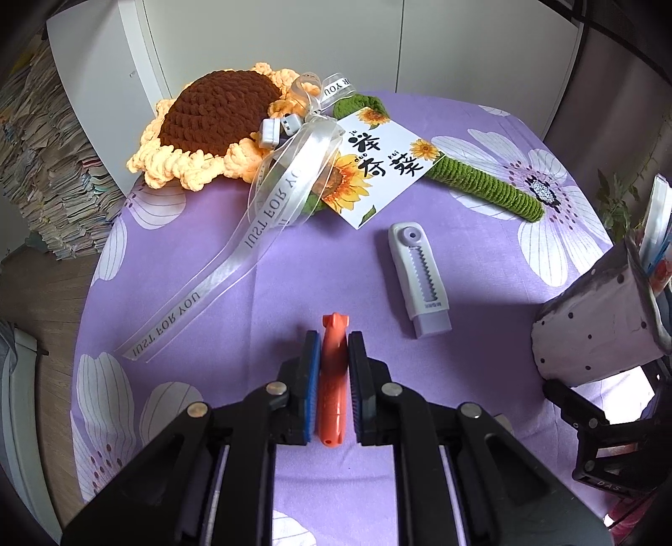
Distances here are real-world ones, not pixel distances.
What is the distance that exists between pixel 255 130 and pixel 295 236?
0.361 feet

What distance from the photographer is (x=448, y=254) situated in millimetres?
176

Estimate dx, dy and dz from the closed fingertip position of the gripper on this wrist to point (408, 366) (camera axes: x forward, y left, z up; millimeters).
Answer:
(8, -41, -18)

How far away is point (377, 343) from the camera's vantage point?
0.146m

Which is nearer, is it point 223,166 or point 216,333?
point 216,333

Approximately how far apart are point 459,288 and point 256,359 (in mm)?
139

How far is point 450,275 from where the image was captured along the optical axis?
16.7 cm

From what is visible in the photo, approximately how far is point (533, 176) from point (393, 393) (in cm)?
30.5

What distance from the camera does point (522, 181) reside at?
0.221 m

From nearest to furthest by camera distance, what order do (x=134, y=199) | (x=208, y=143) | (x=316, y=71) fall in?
(x=208, y=143) → (x=134, y=199) → (x=316, y=71)

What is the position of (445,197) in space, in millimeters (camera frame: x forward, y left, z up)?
(204, -94, 67)

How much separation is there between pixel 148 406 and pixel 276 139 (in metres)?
0.217

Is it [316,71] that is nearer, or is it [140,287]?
[140,287]

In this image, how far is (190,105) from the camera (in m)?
0.170

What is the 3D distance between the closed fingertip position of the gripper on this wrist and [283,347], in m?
0.036

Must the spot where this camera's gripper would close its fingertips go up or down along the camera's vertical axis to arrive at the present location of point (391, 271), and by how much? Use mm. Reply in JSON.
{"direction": "up", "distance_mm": 37}

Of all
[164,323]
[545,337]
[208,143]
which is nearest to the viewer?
[545,337]

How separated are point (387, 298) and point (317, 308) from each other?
4.4cm

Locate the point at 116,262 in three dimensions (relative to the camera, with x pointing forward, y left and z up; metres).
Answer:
(0.178, 0.211, 0.012)

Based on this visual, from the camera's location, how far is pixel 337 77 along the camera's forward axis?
208 millimetres

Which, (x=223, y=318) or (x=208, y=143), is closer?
(x=223, y=318)

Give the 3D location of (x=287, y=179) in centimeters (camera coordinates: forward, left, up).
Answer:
(15.0, 3.1, 5.9)

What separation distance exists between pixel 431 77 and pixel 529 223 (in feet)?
1.602

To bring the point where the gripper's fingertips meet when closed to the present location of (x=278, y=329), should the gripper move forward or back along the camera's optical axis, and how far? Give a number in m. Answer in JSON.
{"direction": "forward", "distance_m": 0.020}

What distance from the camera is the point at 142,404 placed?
12.0cm

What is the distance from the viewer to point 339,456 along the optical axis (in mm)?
114

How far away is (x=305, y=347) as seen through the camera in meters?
0.108
